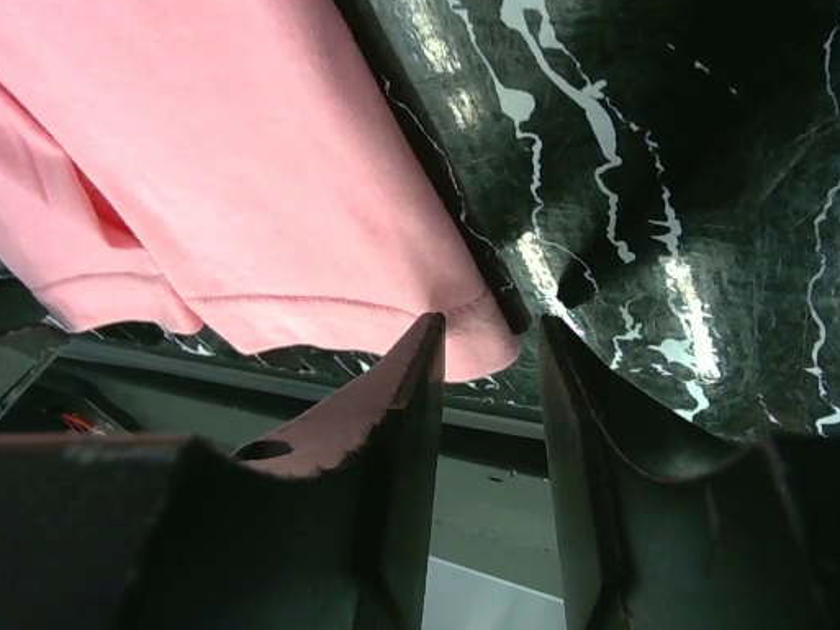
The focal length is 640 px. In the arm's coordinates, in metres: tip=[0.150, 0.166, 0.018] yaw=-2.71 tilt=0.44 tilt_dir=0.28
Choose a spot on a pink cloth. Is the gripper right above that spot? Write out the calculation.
Pink cloth: pixel (190, 156)
Where the gripper would land: (501, 309)
Gap right in the picture ≈ -0.082 m
Gap up in the picture ≈ 0.022 m
Picture right, in the arm's axes = (cos(yaw), sin(yaw)) = (cos(-2.71), sin(-2.71)) = (-0.908, -0.418)
Picture up, in the arm's axes = (-sin(yaw), cos(yaw)) = (0.418, -0.908)
Move = gap right × picture right + gap up × picture up = -0.082 × (-0.908, -0.418) + 0.022 × (0.418, -0.908) = (0.084, 0.014) m
Target = tip + move = (0.150, 0.166) + (0.084, 0.014) = (0.234, 0.180) m
Distance to move = √(0.084² + 0.014²) = 0.085 m
Lined up (within 0.02 m)? 0.085 ≥ 0.02, so no
